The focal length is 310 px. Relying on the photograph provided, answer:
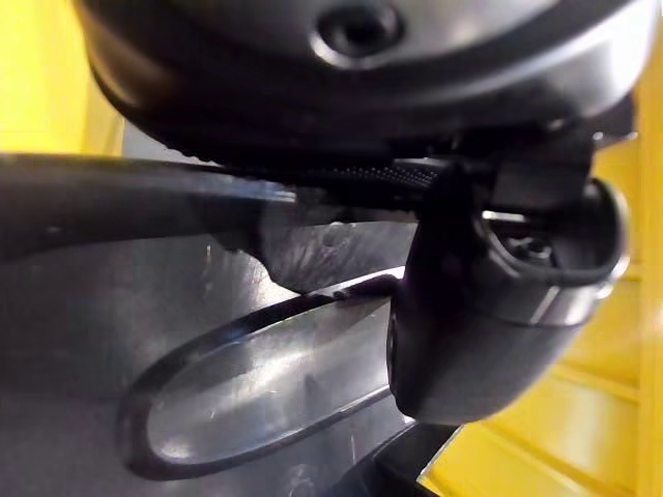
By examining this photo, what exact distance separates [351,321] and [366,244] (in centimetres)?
2.8

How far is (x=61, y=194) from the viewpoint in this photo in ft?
0.161

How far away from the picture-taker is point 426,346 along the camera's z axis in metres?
0.070

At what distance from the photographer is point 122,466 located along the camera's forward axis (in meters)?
0.072

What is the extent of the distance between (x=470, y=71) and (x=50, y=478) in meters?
0.109

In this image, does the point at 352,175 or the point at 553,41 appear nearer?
the point at 553,41

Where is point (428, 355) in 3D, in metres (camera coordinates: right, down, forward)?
(0.019, 0.021, 0.071)

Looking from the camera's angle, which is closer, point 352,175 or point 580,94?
point 580,94

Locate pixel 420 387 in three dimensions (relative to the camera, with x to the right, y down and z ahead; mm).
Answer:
(19, 31, 78)

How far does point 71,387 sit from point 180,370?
2.1 centimetres

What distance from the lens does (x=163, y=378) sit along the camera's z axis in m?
0.075

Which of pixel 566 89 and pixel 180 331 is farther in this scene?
pixel 180 331

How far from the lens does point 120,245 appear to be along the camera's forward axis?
62mm

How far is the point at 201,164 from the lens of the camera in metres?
0.063

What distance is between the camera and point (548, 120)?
4.7 centimetres

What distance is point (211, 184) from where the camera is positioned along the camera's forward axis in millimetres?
62

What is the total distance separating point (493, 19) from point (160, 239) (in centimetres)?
6.8

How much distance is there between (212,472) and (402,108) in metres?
0.104

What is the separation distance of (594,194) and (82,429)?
110 mm

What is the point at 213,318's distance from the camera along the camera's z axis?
3.03 inches

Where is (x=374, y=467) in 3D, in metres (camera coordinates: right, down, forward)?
(0.012, 0.082, 0.127)
